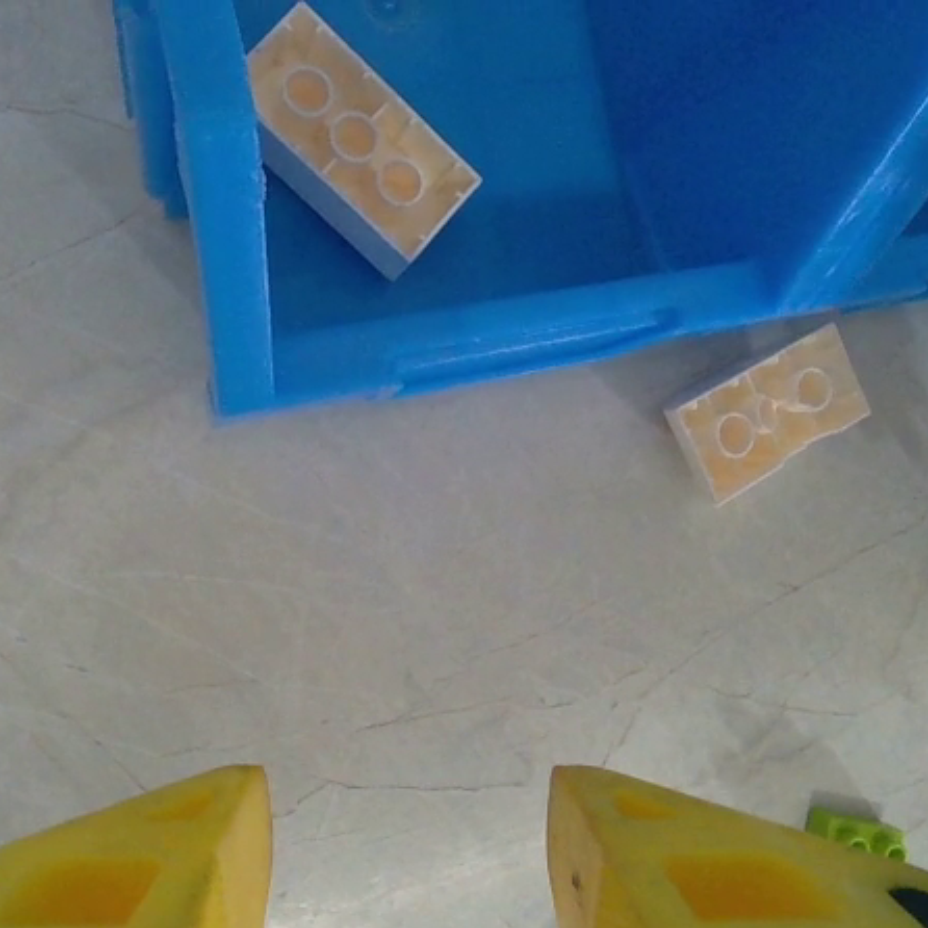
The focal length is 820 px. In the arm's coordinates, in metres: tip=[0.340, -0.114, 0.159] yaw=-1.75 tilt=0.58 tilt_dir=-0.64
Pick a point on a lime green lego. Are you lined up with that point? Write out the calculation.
Lime green lego: pixel (879, 837)
Spot straight below the gripper: (264, 657)
Error right in the picture ≈ 0.205 m
Error up in the picture ≈ -0.069 m
Picture right, in the arm's axes = (cos(yaw), sin(yaw)) = (cos(-1.75), sin(-1.75)) = (-0.178, -0.984)
Picture up, in the arm's axes = (-sin(yaw), cos(yaw)) = (0.984, -0.178)
Move = error right * picture right + error up * picture up = 0.205 * (-0.178, -0.984) + (-0.069) * (0.984, -0.178) = (-0.104, -0.189) m
Target = tip + move = (0.340, -0.114) + (-0.104, -0.189) = (0.236, -0.303) m
Length of the move = sqrt((-0.104)^2 + (-0.189)^2) = 0.216 m
Lined up (within 0.02 m)? 0.216 >= 0.02, so no
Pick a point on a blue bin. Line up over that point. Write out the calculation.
Blue bin: pixel (698, 165)
Spot straight below the gripper: (264, 657)
Error right in the picture ≈ 0.111 m
Error up in the picture ≈ 0.133 m
Picture right, in the arm's axes = (cos(yaw), sin(yaw)) = (cos(-1.75), sin(-1.75)) = (-0.178, -0.984)
Picture up, in the arm's axes = (-sin(yaw), cos(yaw)) = (0.984, -0.178)
Move = error right * picture right + error up * picture up = 0.111 * (-0.178, -0.984) + 0.133 * (0.984, -0.178) = (0.111, -0.133) m
Target = tip + move = (0.340, -0.114) + (0.111, -0.133) = (0.451, -0.247) m
Length of the move = sqrt(0.111^2 + (-0.133)^2) = 0.173 m
Lined up before the move (within 0.02 m)? 0.173 >= 0.02, so no
